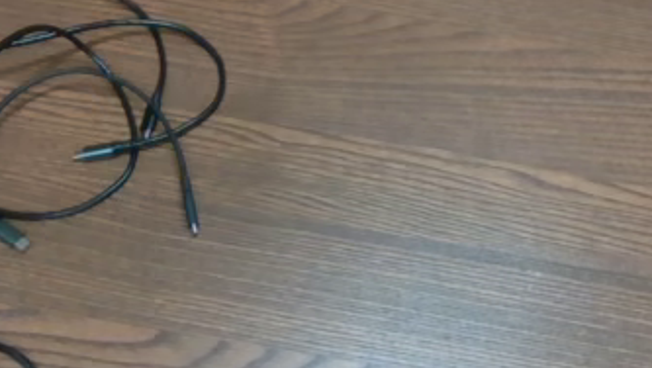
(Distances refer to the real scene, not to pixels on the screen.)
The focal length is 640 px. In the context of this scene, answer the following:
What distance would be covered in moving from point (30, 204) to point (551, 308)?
36.0cm

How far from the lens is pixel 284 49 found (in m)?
0.505

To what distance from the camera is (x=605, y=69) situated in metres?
0.520

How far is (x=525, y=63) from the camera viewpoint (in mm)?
517

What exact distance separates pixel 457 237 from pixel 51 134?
296 millimetres

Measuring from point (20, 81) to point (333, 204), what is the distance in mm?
247

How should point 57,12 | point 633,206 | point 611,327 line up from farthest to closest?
point 57,12 → point 633,206 → point 611,327

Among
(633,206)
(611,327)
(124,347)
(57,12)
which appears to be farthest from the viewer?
(57,12)

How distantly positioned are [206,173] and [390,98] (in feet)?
0.494

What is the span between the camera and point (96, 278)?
41.4cm

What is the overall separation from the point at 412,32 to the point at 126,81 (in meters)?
0.226

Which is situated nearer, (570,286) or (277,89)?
(570,286)

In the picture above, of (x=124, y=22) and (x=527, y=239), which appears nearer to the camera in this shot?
(x=527, y=239)

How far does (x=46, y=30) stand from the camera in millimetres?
475

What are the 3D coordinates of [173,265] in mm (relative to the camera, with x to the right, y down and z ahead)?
(-101, 54, 421)

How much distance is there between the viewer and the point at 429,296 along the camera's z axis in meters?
0.424

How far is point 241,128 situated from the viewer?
1.543ft

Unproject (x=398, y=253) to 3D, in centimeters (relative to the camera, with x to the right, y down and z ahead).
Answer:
(5.0, 4.8, 43.6)

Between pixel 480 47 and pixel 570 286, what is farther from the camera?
pixel 480 47

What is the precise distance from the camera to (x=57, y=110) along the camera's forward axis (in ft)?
1.530

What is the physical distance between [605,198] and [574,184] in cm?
2.5

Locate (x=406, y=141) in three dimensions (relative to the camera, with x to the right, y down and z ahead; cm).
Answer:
(6.0, -3.1, 47.6)

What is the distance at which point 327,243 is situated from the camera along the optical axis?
0.435 m
